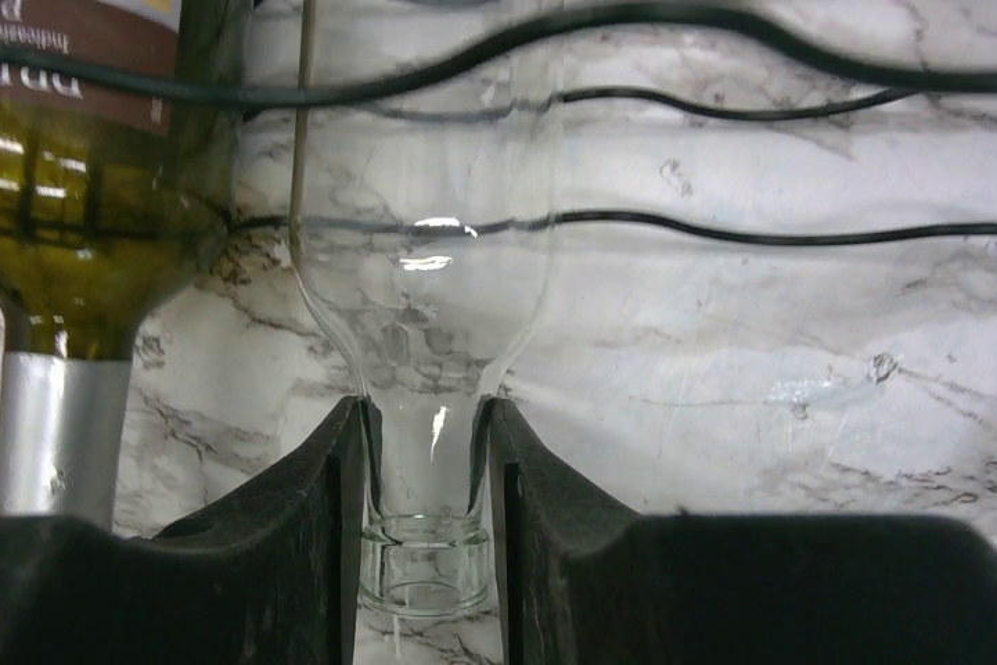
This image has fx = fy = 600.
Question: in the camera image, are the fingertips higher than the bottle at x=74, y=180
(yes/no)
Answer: no

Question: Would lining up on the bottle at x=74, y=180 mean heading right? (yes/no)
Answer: no

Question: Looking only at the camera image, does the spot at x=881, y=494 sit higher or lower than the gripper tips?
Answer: lower

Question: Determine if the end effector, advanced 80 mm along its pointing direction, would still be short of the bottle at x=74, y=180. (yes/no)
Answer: no

